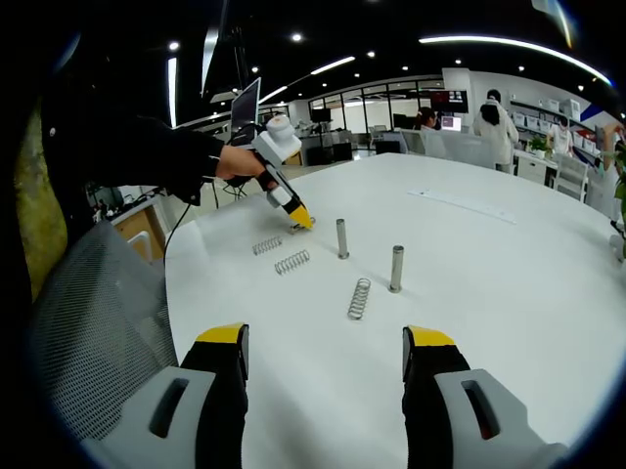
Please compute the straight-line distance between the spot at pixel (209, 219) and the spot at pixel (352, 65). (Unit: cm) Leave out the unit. 589.3
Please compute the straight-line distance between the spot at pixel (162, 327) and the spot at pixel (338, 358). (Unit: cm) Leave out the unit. 25.0
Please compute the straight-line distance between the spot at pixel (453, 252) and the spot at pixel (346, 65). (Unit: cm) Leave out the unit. 601.6
